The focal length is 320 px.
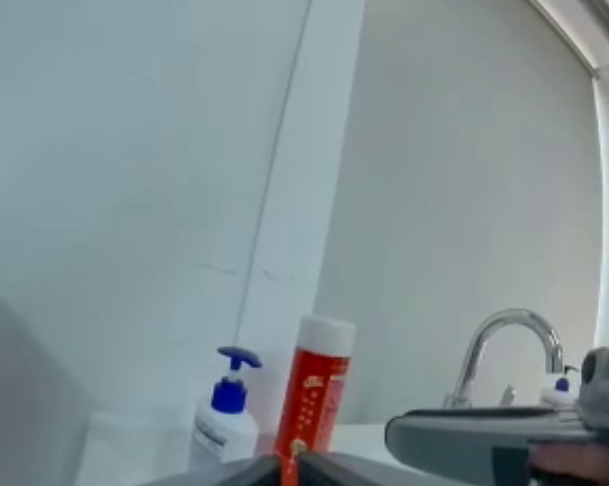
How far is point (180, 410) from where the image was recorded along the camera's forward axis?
33.1 cm

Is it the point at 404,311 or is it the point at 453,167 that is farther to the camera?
the point at 453,167

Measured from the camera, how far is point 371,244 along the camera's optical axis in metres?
0.651

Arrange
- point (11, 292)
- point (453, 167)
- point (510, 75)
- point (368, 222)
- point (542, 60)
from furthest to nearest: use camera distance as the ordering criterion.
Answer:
1. point (542, 60)
2. point (510, 75)
3. point (453, 167)
4. point (368, 222)
5. point (11, 292)

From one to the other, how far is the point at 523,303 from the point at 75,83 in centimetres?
116.3

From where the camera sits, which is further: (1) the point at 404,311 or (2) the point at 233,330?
(1) the point at 404,311

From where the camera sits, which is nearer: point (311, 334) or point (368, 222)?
point (311, 334)

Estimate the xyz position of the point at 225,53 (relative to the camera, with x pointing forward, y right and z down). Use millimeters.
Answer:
(405, -104, -259)

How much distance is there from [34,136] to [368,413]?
2.399 feet

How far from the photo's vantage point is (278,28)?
0.440m

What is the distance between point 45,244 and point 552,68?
6.083ft

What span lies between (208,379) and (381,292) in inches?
16.25

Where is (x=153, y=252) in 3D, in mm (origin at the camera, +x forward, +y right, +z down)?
(344, -172, 7)

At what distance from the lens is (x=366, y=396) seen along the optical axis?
0.607m

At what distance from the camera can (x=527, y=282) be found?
0.893m

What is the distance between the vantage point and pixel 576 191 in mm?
1142

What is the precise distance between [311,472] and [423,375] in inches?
27.28

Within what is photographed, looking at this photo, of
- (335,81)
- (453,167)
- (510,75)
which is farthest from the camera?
(510,75)

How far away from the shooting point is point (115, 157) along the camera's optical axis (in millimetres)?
338

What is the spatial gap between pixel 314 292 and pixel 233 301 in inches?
4.19

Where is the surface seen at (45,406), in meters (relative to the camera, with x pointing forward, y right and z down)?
(0.268, -0.296, 0.176)

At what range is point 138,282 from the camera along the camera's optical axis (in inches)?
13.11

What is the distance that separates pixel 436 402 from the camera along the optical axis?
26.98 inches
